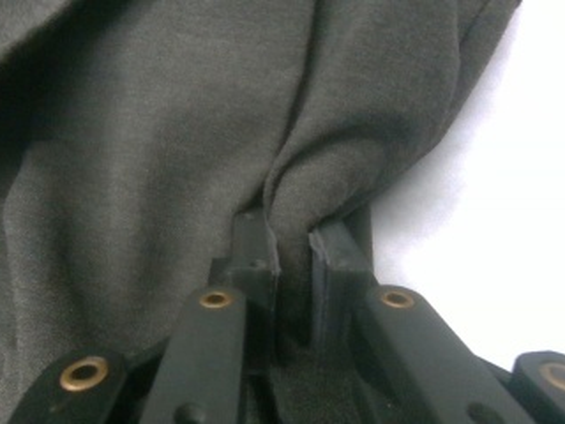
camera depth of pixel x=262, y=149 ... 0.14 m.
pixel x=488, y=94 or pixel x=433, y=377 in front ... Pixel x=433, y=377.
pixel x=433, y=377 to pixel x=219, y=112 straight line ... 0.11 m.
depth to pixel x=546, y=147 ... 0.15 m.
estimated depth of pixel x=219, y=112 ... 0.14 m.
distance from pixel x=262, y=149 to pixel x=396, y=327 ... 0.09 m.
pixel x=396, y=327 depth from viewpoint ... 0.06 m.
